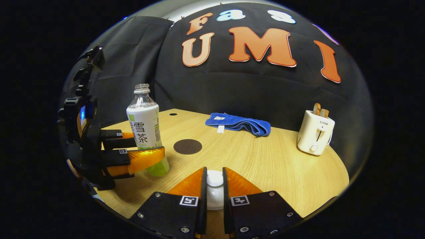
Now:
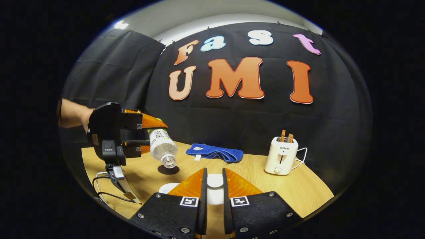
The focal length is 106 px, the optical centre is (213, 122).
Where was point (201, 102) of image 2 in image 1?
[222, 66]
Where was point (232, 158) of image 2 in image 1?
[262, 130]
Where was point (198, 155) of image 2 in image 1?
[221, 126]
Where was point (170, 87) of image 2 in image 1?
[184, 54]
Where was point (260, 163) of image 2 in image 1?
[291, 139]
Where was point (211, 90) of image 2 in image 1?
[234, 54]
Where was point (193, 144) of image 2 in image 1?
[212, 114]
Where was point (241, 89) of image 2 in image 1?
[270, 55]
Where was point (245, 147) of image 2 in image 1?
[273, 119]
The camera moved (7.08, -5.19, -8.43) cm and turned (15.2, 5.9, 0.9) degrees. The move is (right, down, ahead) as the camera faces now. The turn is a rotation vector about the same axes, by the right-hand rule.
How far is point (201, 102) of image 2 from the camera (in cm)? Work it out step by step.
Same point in image 1: (222, 66)
Lens distortion: too large to triangulate
Depth ~ 67.2 cm
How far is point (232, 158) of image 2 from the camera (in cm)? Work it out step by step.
Same point in image 1: (262, 130)
Lens distortion: too large to triangulate
Depth ~ 50.2 cm
